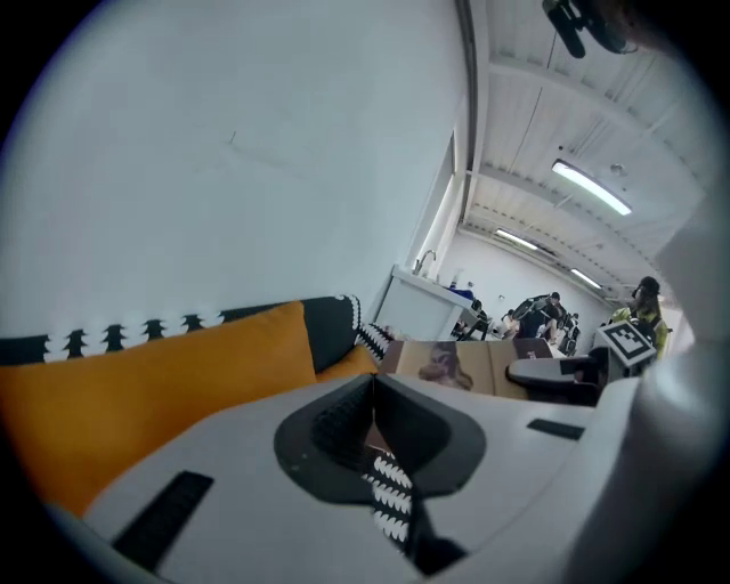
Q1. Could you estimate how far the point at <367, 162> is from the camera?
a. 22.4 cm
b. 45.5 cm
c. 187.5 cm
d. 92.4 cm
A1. b

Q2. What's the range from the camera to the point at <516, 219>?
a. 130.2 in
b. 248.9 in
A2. a

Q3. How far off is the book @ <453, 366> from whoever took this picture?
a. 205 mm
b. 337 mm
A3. a

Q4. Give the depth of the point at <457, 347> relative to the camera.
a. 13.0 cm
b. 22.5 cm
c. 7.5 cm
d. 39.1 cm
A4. b

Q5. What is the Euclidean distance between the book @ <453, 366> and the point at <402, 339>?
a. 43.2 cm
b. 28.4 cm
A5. a

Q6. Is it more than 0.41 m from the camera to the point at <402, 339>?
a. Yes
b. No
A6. a

